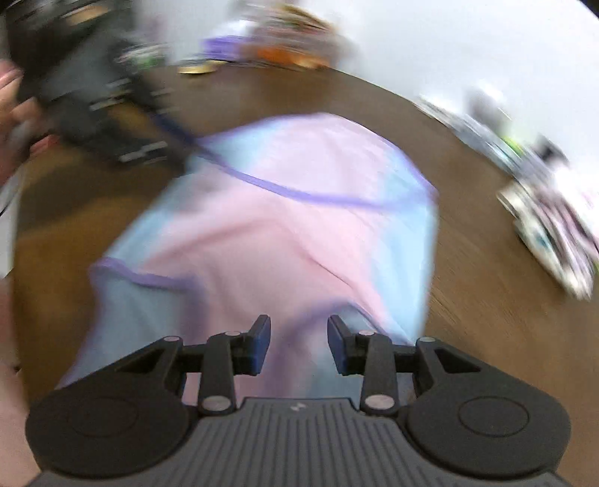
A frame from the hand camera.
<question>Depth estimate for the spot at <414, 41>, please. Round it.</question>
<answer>The range from the camera to the spot at <414, 41> is 0.45 metres.</answer>
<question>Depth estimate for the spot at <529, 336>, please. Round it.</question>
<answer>The range from the camera to the spot at <529, 336> is 0.20 metres.</answer>
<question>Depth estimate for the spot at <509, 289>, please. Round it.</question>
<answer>The range from the camera to the spot at <509, 289> is 0.24 metres.</answer>
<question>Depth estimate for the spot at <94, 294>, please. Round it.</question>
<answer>The range from the camera to the spot at <94, 294> is 0.20 metres.</answer>
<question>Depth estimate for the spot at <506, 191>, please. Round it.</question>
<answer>The range from the camera to the spot at <506, 191> is 0.35 metres.</answer>
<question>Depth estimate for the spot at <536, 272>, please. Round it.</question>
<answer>The range from the camera to the spot at <536, 272> is 0.26 metres.</answer>
